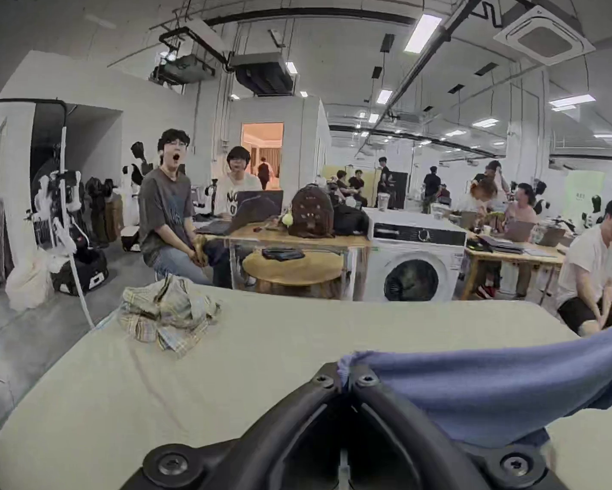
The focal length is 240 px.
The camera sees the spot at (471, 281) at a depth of 1.32 m.
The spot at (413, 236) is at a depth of 1.26 m.
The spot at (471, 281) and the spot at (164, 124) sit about 5.94 m from each other.
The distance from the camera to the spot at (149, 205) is 1.35 m.
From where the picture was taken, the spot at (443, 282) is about 1.32 m away.
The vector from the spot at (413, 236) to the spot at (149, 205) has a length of 1.59 m.
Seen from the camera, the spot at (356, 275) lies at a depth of 1.52 m.
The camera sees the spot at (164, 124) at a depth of 4.40 m.
